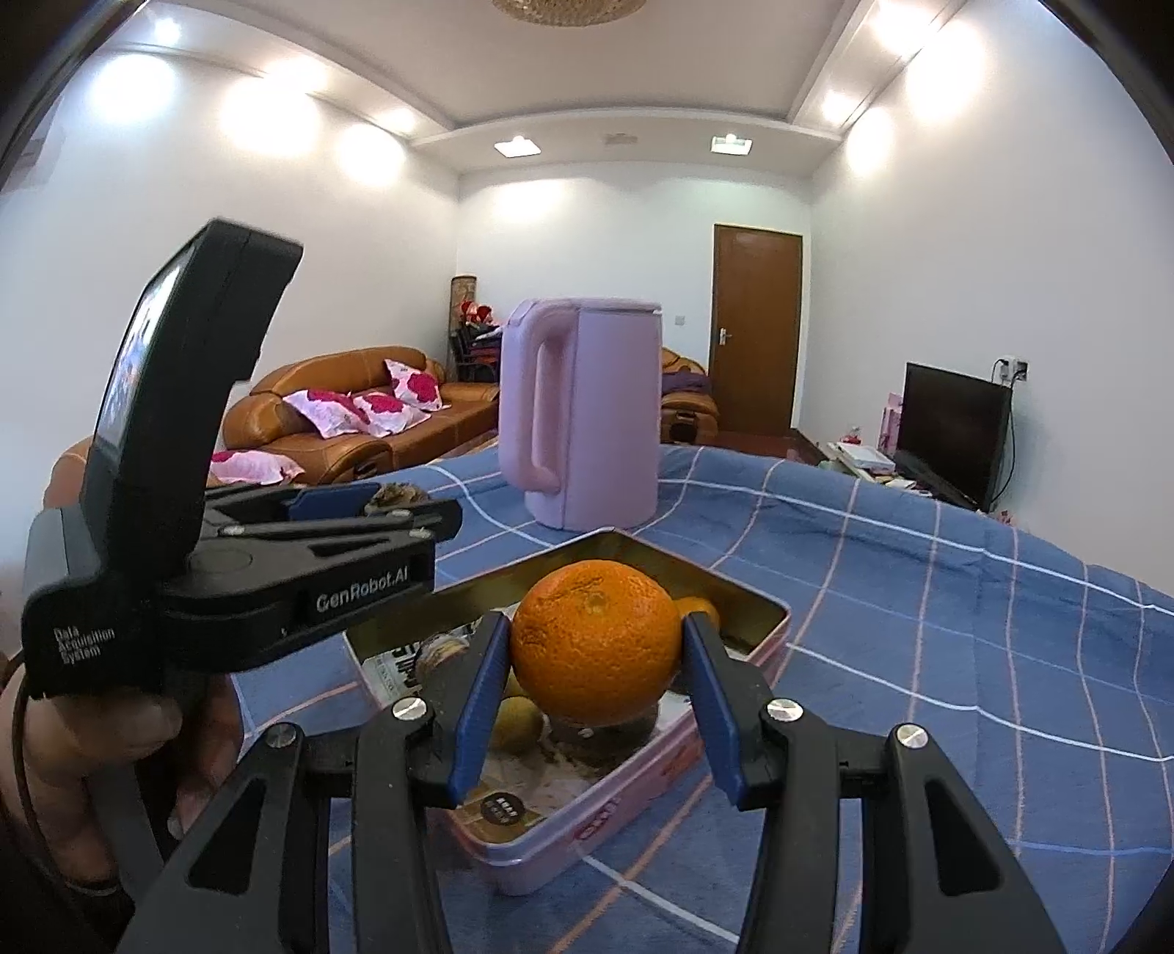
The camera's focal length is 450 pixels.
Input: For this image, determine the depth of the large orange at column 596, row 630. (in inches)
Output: 4.0
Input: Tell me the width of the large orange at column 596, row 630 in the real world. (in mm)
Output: 42
